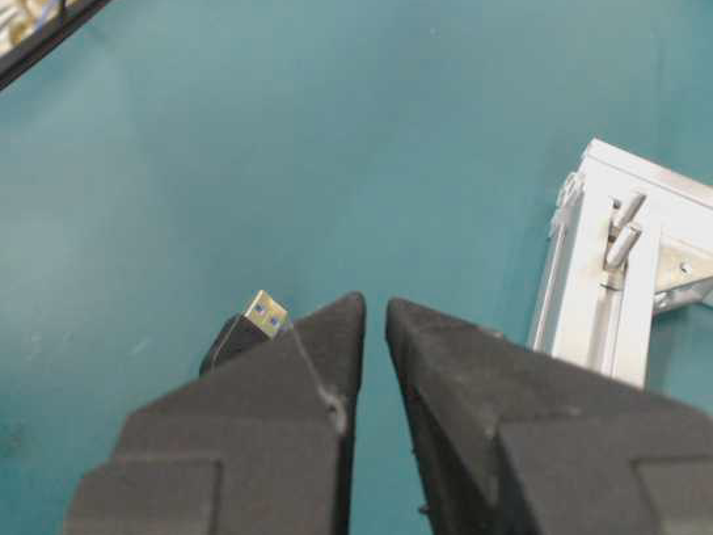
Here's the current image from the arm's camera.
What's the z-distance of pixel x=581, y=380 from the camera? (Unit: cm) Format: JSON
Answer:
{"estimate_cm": 8.9}
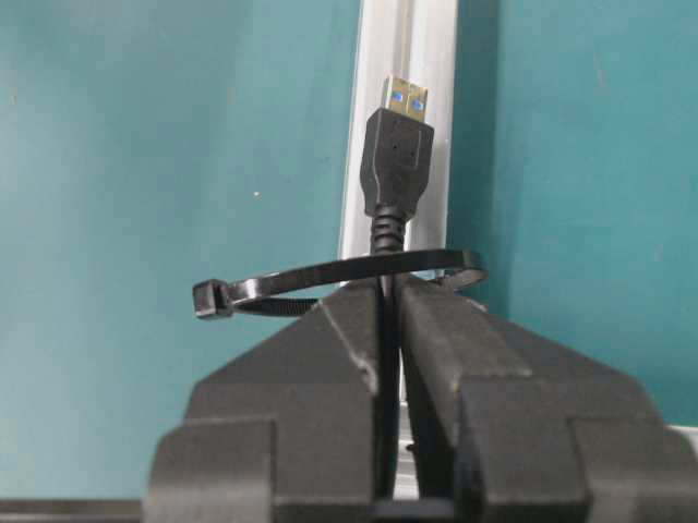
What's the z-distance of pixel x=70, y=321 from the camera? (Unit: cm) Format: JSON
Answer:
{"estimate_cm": 21.9}
